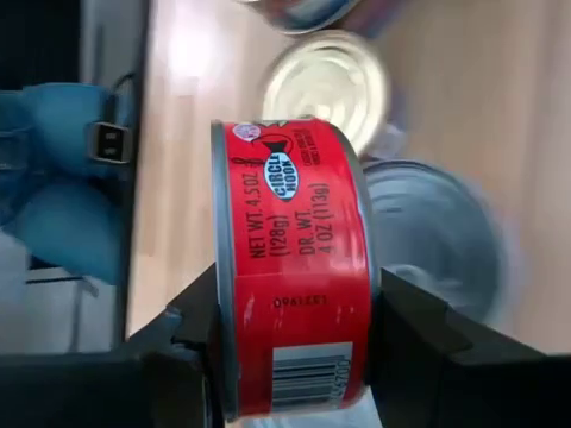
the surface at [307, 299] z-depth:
7.8 cm
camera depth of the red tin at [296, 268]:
7.8 cm
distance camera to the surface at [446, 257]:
26.5 cm
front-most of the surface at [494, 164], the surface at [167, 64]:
the surface at [494, 164]
